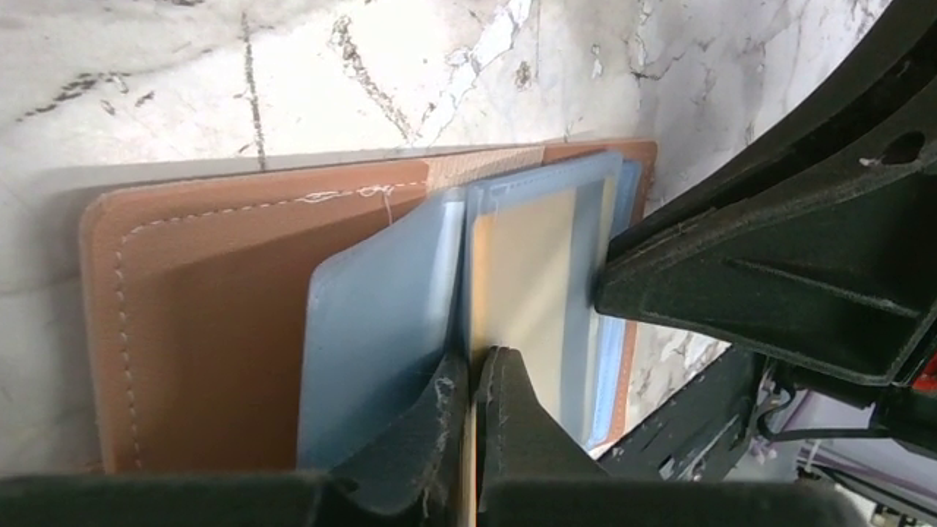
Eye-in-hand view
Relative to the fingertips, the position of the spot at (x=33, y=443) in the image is lower.
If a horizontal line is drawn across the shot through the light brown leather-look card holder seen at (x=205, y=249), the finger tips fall below it.
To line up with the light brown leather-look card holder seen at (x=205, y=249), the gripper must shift left.
